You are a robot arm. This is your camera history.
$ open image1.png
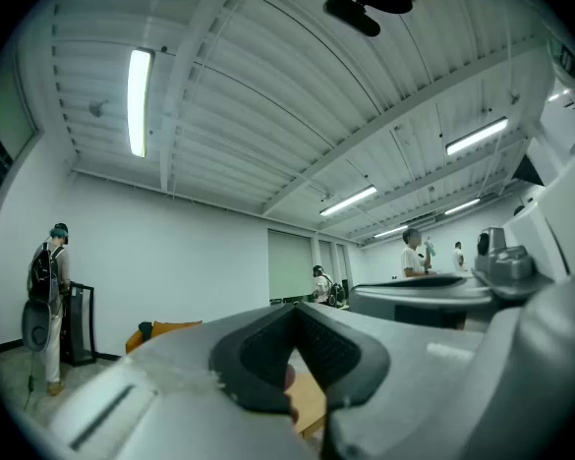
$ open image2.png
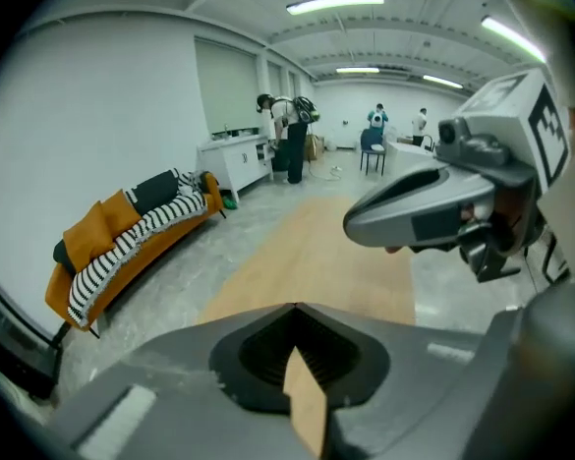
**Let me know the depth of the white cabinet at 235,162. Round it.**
1.5 metres.

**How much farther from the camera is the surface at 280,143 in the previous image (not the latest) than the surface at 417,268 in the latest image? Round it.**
0.8 metres.

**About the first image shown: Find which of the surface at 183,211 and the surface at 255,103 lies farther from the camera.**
The surface at 183,211.

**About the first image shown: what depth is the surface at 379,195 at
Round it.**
2.6 metres.

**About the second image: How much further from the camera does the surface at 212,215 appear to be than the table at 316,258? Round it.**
1.1 metres.

